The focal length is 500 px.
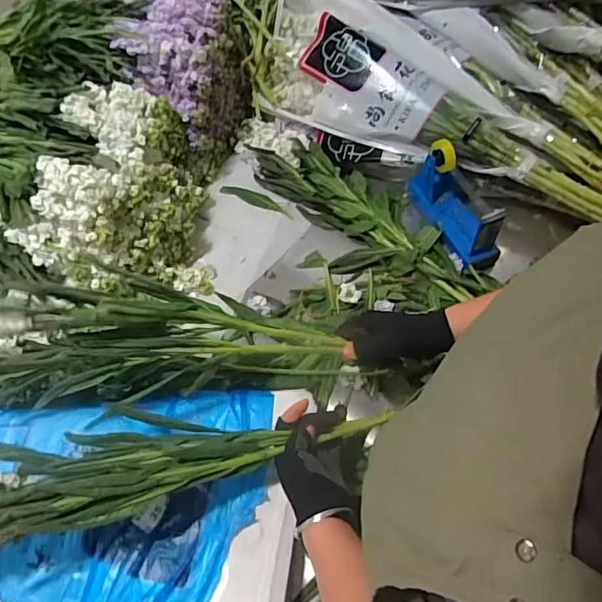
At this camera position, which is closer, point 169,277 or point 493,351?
point 493,351

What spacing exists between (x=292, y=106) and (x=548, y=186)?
0.480 meters

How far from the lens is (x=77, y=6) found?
0.897 meters

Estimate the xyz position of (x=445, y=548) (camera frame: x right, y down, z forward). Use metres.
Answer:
(0.074, 0.126, 0.256)

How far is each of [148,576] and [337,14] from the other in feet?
3.008

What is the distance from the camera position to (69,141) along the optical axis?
2.650 ft

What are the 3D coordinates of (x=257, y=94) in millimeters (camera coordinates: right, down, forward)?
(-87, -412, 1004)

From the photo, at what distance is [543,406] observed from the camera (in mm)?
257

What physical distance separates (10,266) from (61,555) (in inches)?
16.88

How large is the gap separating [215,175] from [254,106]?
0.597ft

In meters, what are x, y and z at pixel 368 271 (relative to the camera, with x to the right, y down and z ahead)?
(0.112, -0.050, 0.838)

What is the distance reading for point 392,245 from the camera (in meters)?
0.831

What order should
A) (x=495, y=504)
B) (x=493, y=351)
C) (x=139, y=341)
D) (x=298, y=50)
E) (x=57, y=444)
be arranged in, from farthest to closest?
(x=298, y=50), (x=57, y=444), (x=139, y=341), (x=493, y=351), (x=495, y=504)

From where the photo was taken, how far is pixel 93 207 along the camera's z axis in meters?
0.718

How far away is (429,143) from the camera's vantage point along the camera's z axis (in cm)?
85.0

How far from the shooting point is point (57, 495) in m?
0.501

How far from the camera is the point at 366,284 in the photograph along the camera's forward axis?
82.6cm

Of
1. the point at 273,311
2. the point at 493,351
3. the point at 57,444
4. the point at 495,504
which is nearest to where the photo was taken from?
the point at 495,504

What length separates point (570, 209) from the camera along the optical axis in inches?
32.07

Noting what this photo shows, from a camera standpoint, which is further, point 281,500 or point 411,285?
point 411,285

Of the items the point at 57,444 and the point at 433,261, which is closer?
the point at 57,444

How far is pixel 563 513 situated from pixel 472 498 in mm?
49

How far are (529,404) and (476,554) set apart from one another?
80 mm
